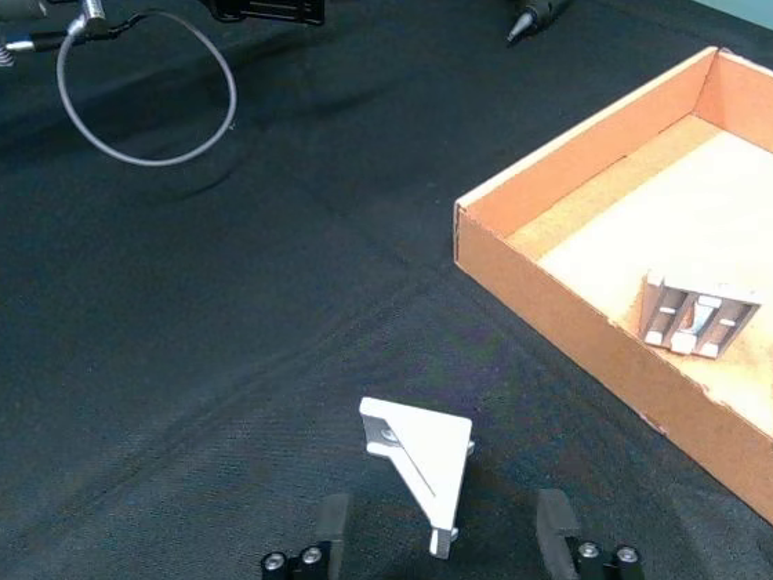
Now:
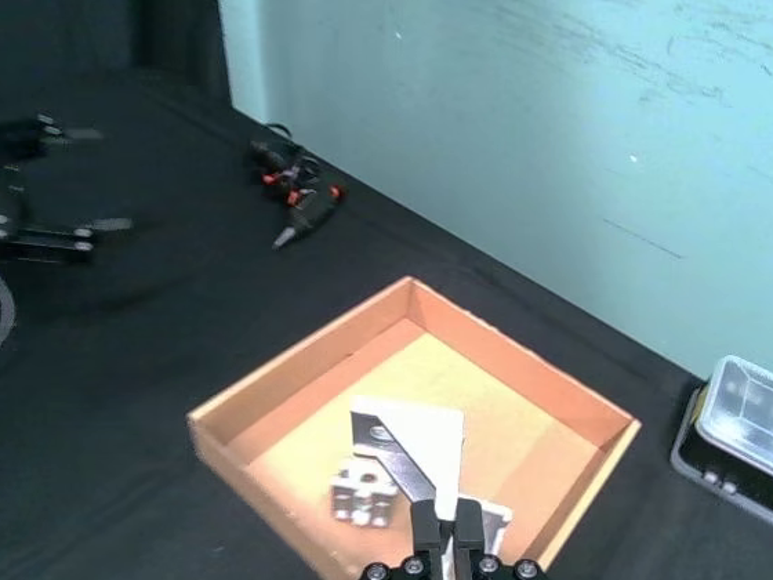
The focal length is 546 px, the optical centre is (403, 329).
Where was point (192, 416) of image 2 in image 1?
[462, 203]
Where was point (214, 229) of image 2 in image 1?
[430, 27]
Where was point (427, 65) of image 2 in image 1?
out of view
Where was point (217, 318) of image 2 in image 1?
[450, 119]
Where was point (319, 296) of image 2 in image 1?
[571, 93]
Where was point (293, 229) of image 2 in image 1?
[530, 16]
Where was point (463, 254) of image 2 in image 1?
[759, 38]
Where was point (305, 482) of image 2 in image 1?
[594, 300]
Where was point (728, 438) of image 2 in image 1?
out of view
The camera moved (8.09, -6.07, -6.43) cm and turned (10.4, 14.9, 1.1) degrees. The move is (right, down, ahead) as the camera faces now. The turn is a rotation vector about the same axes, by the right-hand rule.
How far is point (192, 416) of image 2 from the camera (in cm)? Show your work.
Same point in image 1: (462, 203)
Lens distortion: small
Without the rotation = (462, 203) rotated by (-10.4, -14.9, -1.1) degrees = (318, 305)
Shift in x = 318 - 192 = 126 px
Pixels from centre = 318 - 403 = -85 px
Depth = (focal length * move right - pixels from centre * move ahead) / shift = (546 * 8.09 - (-85) * (-6.43)) / 126 = (4417.14 - 546.55) / 126 = 3870.59 / 126 = 30.7 cm
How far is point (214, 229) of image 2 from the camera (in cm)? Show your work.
Same point in image 1: (430, 27)
Lens distortion: small
Without the rotation = (430, 27) rotated by (-10.4, -14.9, -1.1) degrees = (285, 142)
Shift in y = 142 - 229 = -87 px
Pixels from centre = 142 - 329 = -187 px
Depth = (focal length * move down - pixels from centre * move ahead) / shift = (546 * (-6.07) - (-187) * (-6.43)) / (-87) = (-3314.22 - 1202.41) / (-87) = -4516.63 / (-87) = 51.9 cm
